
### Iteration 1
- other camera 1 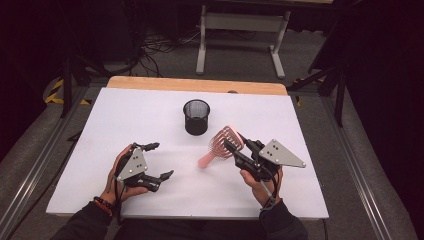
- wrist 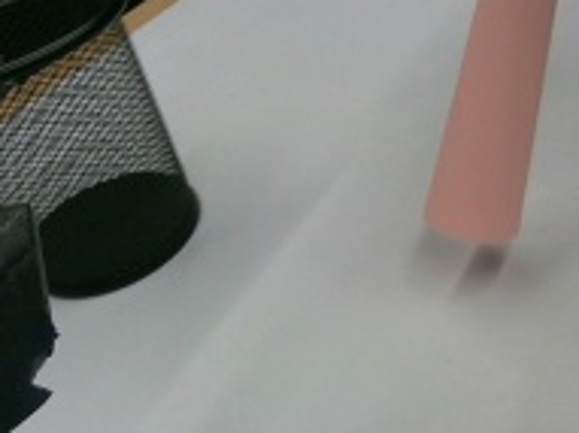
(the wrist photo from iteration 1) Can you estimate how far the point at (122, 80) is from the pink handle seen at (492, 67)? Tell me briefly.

Close to 13.1 cm.

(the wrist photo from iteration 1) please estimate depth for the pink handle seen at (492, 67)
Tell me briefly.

Roughly 19.4 cm.


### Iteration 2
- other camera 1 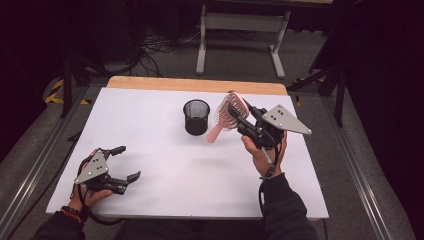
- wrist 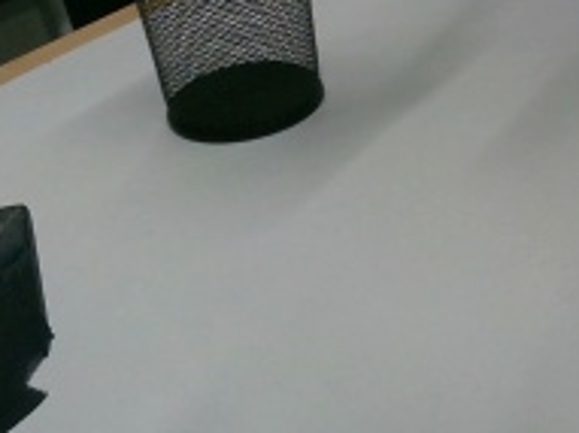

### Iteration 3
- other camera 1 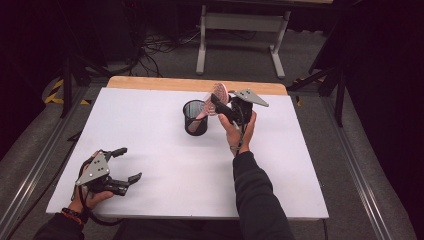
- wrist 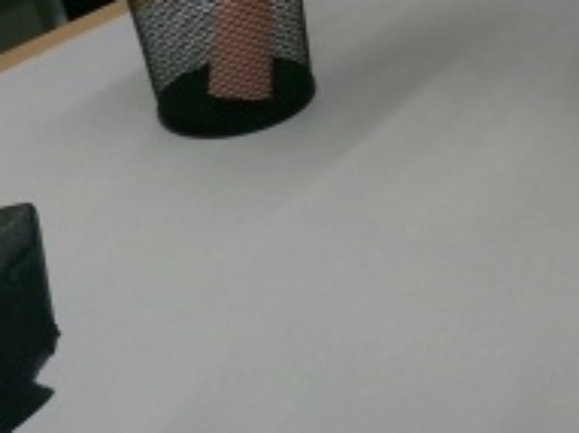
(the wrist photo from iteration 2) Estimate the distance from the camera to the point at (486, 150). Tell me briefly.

I'd estimate 28.1 cm.

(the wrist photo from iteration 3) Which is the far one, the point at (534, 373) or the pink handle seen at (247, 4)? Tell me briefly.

I think the pink handle seen at (247, 4).

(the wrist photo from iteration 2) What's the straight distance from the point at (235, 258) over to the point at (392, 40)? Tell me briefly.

Just about 20.6 cm.

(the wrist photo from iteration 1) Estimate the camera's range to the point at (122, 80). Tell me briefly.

Depth: 24.6 cm.

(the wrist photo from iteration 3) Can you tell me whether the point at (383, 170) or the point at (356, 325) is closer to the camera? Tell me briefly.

The point at (356, 325) is the nearer one.

